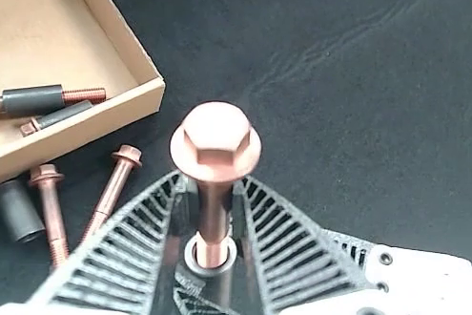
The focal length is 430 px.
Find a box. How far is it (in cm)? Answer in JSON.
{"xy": [41, 24], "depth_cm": 31.4}
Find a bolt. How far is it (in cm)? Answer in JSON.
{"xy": [214, 149], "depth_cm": 10.5}
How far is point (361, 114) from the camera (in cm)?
38.6
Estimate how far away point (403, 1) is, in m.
0.486
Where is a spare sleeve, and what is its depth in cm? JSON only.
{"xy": [14, 210], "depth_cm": 24.7}
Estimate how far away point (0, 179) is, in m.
0.254
